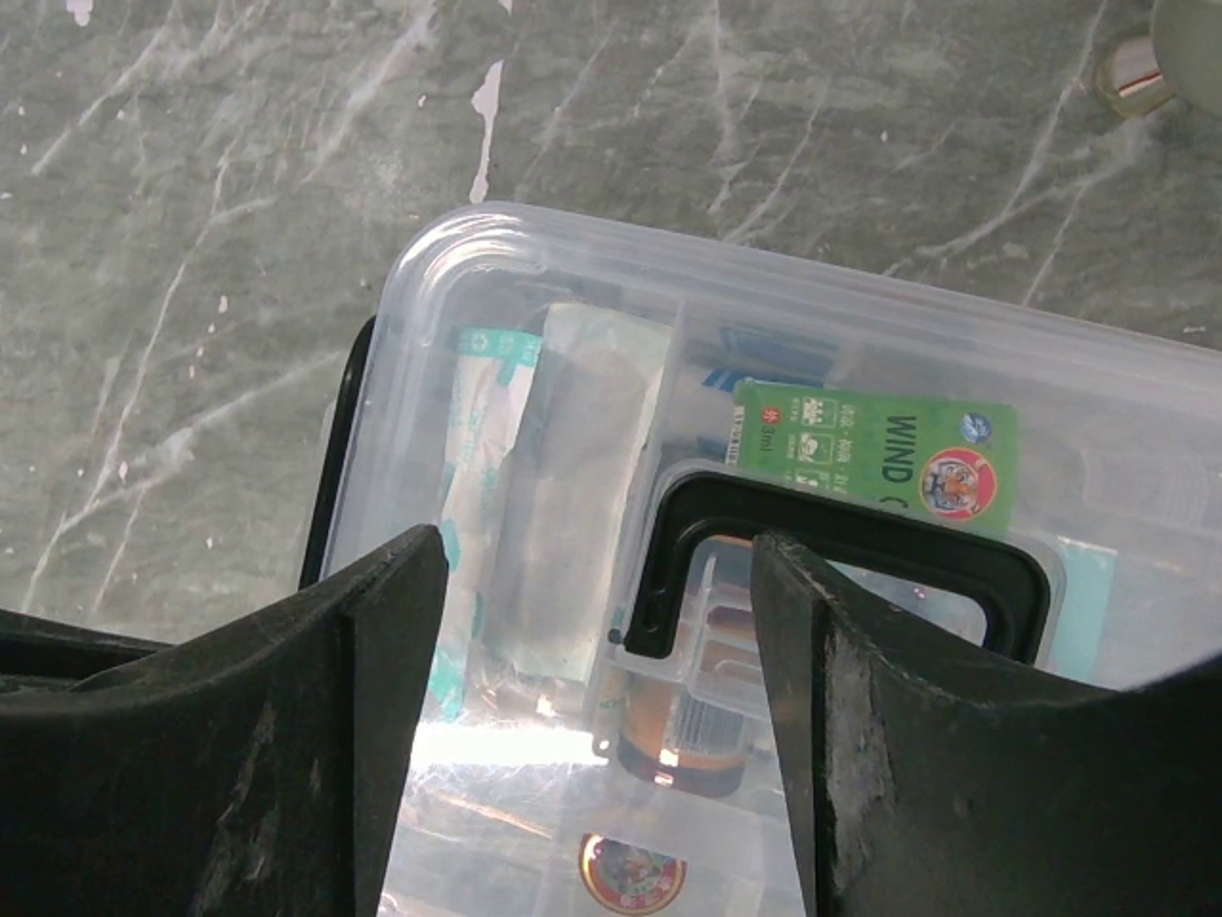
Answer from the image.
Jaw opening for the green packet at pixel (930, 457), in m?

0.021

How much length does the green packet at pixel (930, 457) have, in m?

0.057

